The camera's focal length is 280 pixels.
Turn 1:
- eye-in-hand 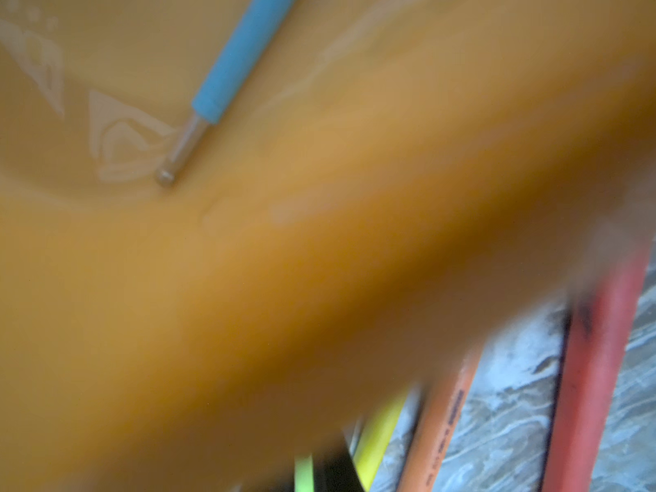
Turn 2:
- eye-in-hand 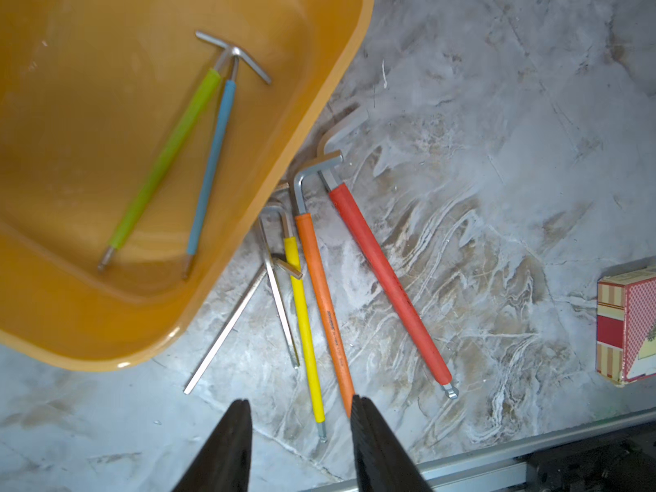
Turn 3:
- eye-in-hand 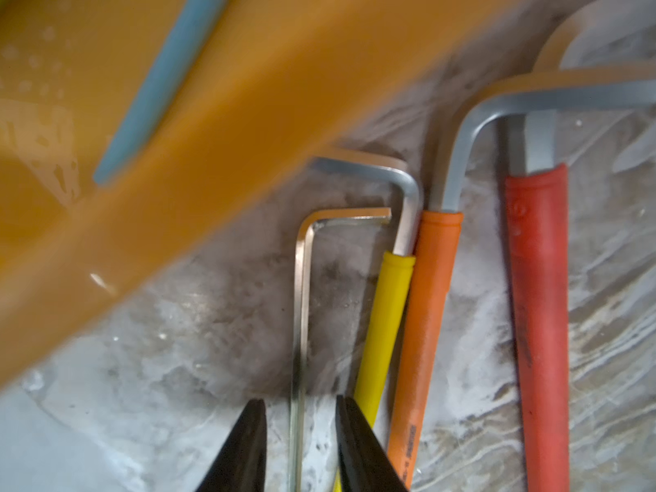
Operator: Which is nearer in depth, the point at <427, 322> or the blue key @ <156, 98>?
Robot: The blue key @ <156, 98>.
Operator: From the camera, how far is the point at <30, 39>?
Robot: Roughly 6.0 cm.
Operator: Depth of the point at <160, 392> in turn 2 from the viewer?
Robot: Roughly 18.9 cm.
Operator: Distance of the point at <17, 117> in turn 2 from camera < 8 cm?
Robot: Nope.
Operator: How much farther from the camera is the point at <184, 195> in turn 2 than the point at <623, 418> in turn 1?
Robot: 4.5 cm.
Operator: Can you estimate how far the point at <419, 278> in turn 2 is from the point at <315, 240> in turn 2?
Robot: Roughly 9.5 cm.
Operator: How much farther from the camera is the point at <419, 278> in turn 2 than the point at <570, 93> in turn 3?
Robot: 16.6 cm.
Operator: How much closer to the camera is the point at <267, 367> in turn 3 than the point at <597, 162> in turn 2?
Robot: 17.4 cm.
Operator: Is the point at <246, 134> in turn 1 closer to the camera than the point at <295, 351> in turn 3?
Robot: Yep.
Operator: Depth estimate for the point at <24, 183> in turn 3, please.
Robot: Roughly 6.7 cm.
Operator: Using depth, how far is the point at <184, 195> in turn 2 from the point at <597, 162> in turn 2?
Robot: Roughly 34.8 cm.
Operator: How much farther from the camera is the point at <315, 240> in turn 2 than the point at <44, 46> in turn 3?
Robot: 14.0 cm.
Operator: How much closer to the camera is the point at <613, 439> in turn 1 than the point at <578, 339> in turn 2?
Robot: 15.1 cm.
